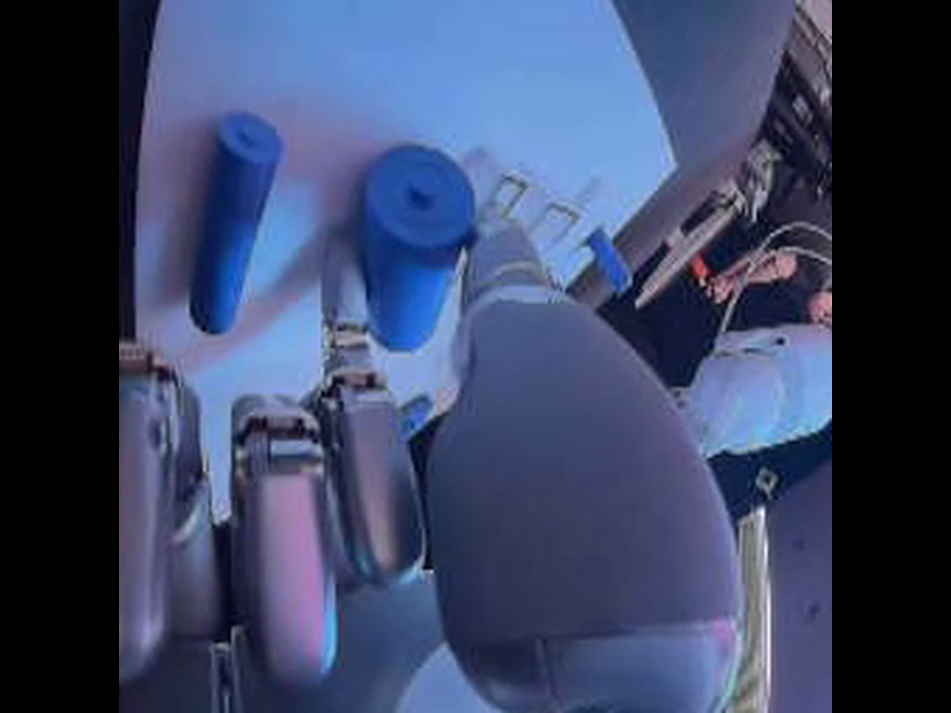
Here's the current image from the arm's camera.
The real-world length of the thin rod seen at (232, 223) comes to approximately 4.9 centimetres.
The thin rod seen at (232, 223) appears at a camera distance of 7.7 centimetres.
